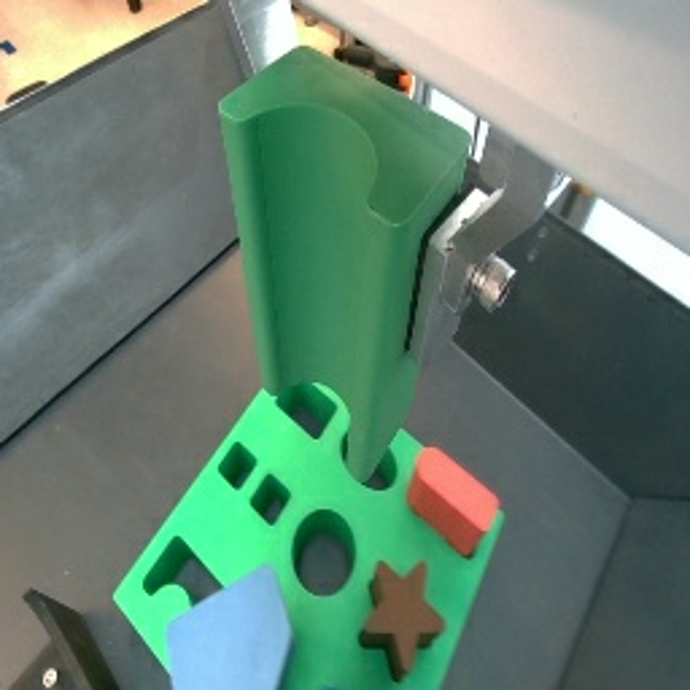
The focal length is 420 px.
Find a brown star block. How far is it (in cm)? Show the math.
Pixel: (400, 621)
Edge pixels: (372, 613), (444, 628)
Size in pixels = √((444 - 372)² + (628 - 613)²) = 74 px
True size ≈ 4.7 cm
Distance from the camera = focal length × true size / size in pixels = 420 × 4.7 / 74 = 26.7 cm
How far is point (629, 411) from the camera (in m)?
0.39
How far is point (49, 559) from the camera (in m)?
0.38
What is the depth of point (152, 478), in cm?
41.9
